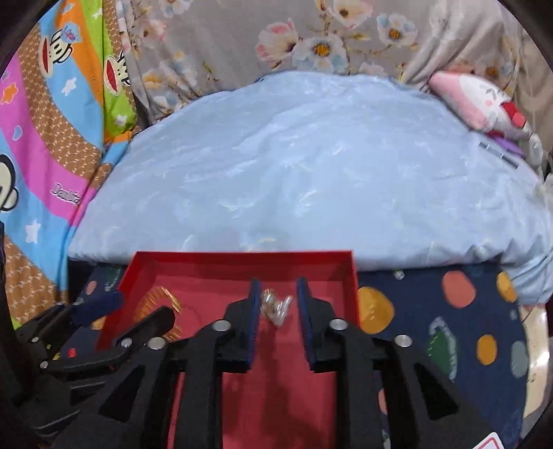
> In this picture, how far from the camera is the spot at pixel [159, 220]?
270 millimetres
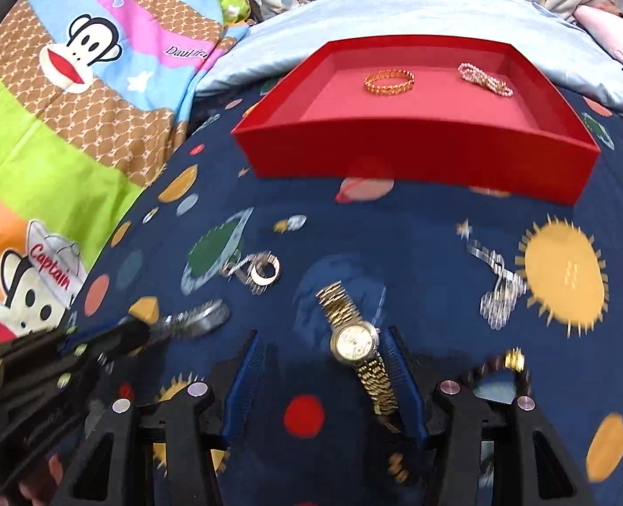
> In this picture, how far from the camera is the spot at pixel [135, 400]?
140 millimetres
